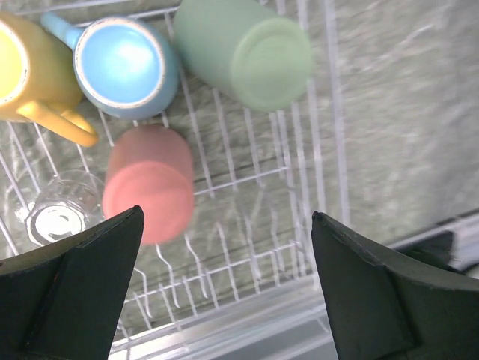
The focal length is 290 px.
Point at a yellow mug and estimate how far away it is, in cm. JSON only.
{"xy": [40, 91], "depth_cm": 19.9}
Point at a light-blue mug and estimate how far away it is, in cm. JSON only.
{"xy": [125, 65], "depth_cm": 19.5}
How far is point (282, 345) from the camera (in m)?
0.482
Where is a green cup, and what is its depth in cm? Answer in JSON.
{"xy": [248, 52], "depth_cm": 17.9}
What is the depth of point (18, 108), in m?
0.193
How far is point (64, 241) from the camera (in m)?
0.099
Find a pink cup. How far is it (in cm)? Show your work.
Position in the image: (150, 163)
Edge pixels: (105, 184), (192, 184)
Size in pixels = 192 - 105 = 87 px
Physical size ~ 5.7 cm
Depth = focal length * physical size / size in pixels = 290 * 5.7 / 87 = 19.0 cm
